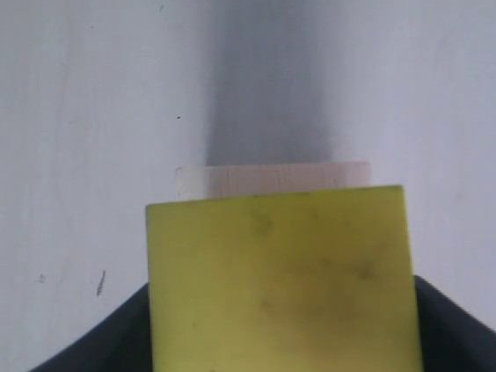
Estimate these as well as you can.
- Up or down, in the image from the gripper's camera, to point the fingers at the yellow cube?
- up
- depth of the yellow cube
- 10cm
